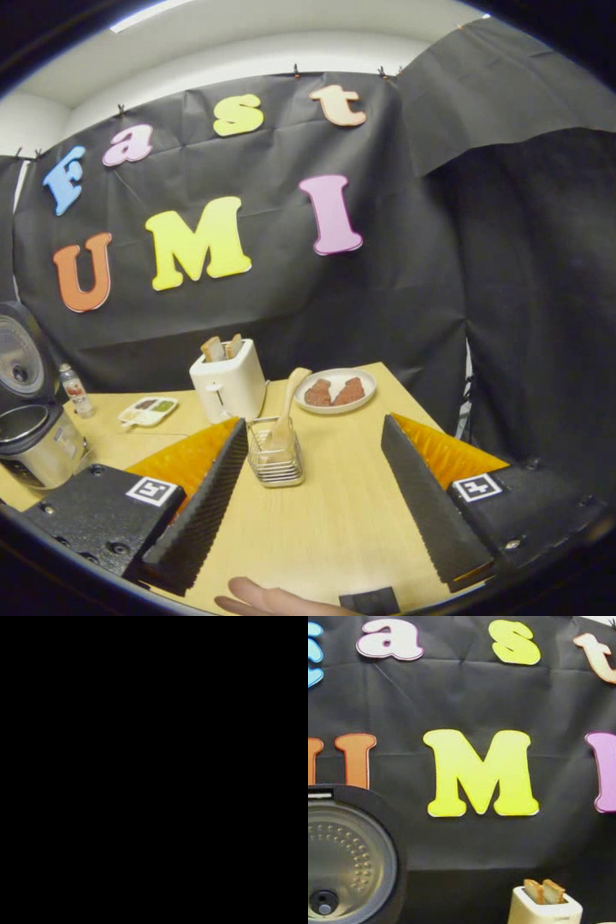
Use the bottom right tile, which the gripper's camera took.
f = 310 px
What's the distance from my viewpoint to pixel [470, 837]? I need it in m. A rough figure will do. Answer in a sentence.
The camera is 0.88 m from pixel [470, 837].
Between pixel [378, 775] and pixel [367, 898], what's the distance? I need it in m. A rough figure will do. Tell me briefly.
Somewhere around 0.58 m.
what's the real distance pixel [413, 719] to pixel [528, 798]
I need it in m. A rough figure will do. Answer in a sentence.
It's about 0.44 m.
